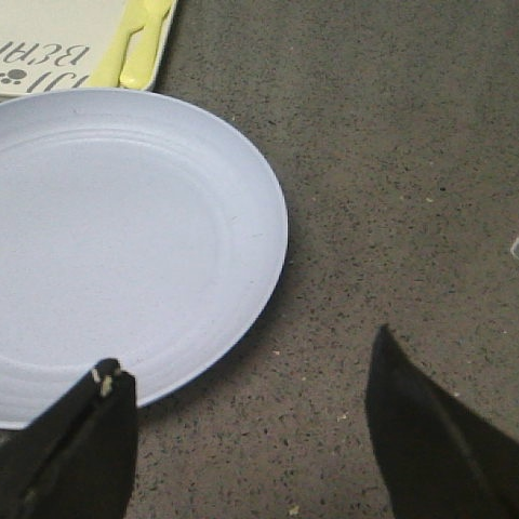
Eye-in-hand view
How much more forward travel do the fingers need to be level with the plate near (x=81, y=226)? 203 millimeters
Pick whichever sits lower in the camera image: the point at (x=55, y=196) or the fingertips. The fingertips
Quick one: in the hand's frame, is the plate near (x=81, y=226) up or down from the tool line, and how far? Down by 29 millimeters
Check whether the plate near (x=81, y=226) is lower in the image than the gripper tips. No
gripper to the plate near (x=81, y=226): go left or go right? Left
